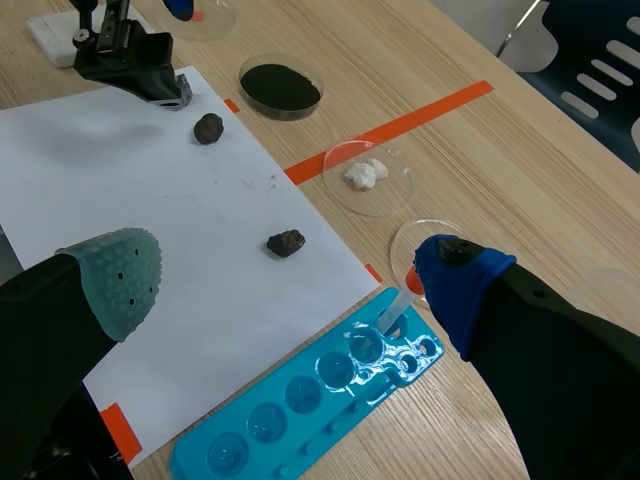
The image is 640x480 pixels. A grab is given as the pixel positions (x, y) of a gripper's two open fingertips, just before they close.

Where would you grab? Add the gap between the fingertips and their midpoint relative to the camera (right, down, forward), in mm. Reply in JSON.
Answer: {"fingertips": [[282, 228], [289, 269]], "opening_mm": 37, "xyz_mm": [-32, 9, 318]}

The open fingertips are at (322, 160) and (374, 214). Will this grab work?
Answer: No

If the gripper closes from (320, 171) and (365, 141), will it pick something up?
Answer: No

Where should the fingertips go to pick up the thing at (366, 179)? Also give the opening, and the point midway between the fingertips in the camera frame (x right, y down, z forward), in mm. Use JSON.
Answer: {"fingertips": [[348, 156], [384, 198]], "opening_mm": 56, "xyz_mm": [38, -59, 377]}

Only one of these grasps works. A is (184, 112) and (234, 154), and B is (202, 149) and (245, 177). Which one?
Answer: A

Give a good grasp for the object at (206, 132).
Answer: [[193, 120], [224, 146]]

